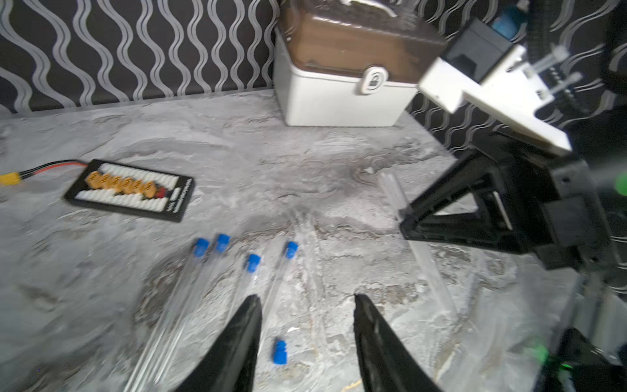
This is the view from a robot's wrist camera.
how far to strafe and how far to raise or lower to aim at the blue cap seen at (279, 349)
A rough figure will do. Left by 1 in / down by 8 in
How far must I translate sideways so my jaws align with the blue stopper seen at (292, 247)? A rough figure will do. Left by 1 in
Compute the distance along the gripper's forward axis from the finger tips to the blue stopper seen at (292, 247). A rough figure will do. 8 in
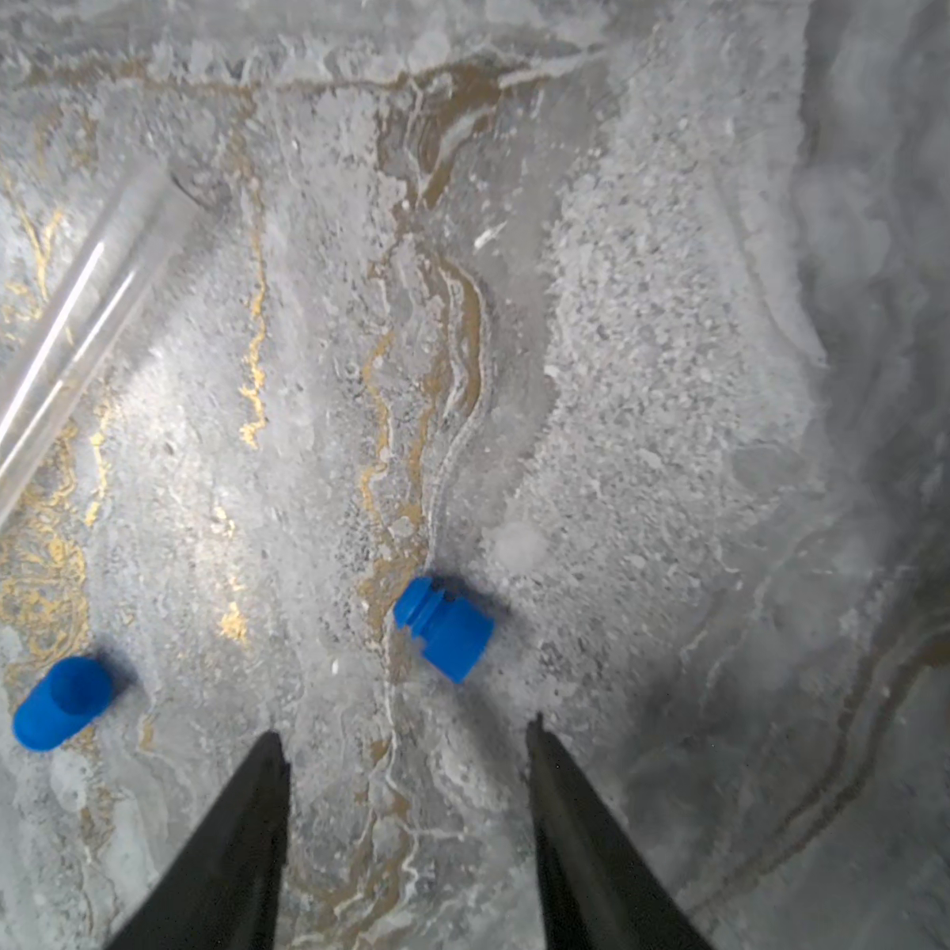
how far to strafe and how far to raise or lower to aim at the bare tube seen at (150, 212)
A rough figure will do. Left by 2 in / up by 3 in
How far must I translate sideways so my jaws align with the blue stopper seen at (70, 697)? A rough figure will do. Left by 3 in
Compute the distance along the gripper's forward axis from the finger tips to the bare tube seen at (150, 212). A rough figure will do. 3 in
